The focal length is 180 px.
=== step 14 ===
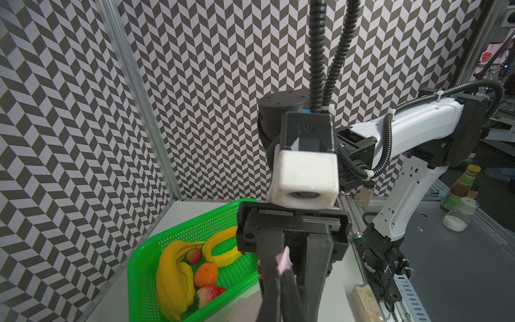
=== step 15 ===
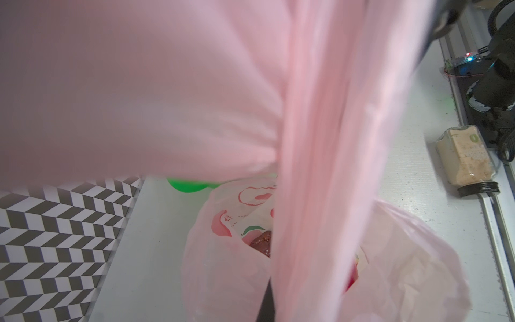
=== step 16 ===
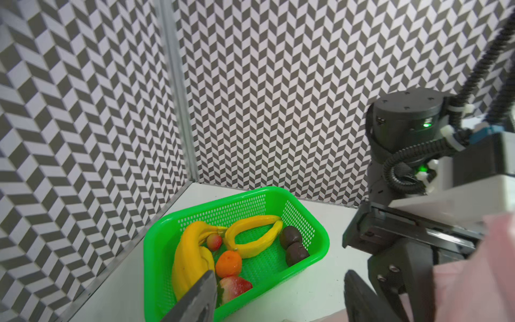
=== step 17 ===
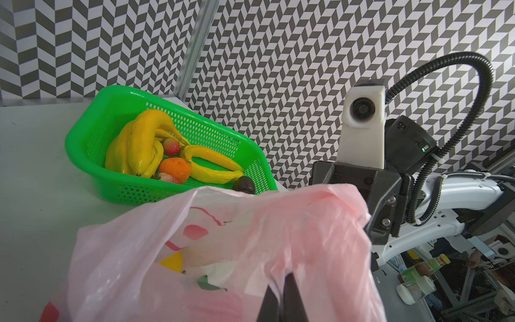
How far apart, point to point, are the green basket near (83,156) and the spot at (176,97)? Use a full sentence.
The distance of the green basket near (83,156) from the spot at (176,97) is about 48.0 cm.
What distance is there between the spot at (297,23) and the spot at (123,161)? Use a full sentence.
Going straight from the spot at (297,23) to the spot at (123,161) covers 58.3 cm.
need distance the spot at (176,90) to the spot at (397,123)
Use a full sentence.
The spot at (397,123) lies at a distance from the spot at (176,90) of about 75.3 cm.
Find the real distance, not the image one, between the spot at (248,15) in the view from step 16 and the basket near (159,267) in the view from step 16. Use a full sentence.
A string stretched from the spot at (248,15) in the view from step 16 to the basket near (159,267) in the view from step 16 would measure 61.2 cm.
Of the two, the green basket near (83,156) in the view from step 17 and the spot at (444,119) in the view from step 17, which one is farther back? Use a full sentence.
Between the green basket near (83,156) in the view from step 17 and the spot at (444,119) in the view from step 17, the object deeper in the scene is the spot at (444,119) in the view from step 17.
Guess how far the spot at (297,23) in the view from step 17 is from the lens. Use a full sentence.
Along the camera's viewing axis, the spot at (297,23) in the view from step 17 is 55.4 cm out.
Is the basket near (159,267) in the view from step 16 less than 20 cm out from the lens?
No.
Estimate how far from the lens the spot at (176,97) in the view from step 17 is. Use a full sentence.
The distance from the camera to the spot at (176,97) in the view from step 17 is 64.6 cm.
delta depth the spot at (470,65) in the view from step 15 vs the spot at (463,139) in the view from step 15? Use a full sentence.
Relative to the camera, the spot at (470,65) in the view from step 15 is deeper than the spot at (463,139) in the view from step 15 by 7.0 cm.
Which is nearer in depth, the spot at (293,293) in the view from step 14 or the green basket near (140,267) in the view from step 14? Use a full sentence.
Of the two, the spot at (293,293) in the view from step 14 and the green basket near (140,267) in the view from step 14, the one nearest the camera is the spot at (293,293) in the view from step 14.
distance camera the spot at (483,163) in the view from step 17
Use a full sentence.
The camera sees the spot at (483,163) in the view from step 17 at a depth of 59.2 cm.
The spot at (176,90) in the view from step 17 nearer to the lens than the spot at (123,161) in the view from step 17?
No.
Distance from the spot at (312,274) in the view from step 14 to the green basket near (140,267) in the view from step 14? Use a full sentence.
Between the green basket near (140,267) in the view from step 14 and the spot at (312,274) in the view from step 14, the distance is 50.6 cm.
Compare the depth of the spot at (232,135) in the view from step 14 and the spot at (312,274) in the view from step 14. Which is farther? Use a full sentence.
Depth comparison of the spot at (232,135) in the view from step 14 and the spot at (312,274) in the view from step 14: the farther is the spot at (232,135) in the view from step 14.
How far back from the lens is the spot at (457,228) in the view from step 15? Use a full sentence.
Looking through the camera, the spot at (457,228) in the view from step 15 is about 28.1 cm away.
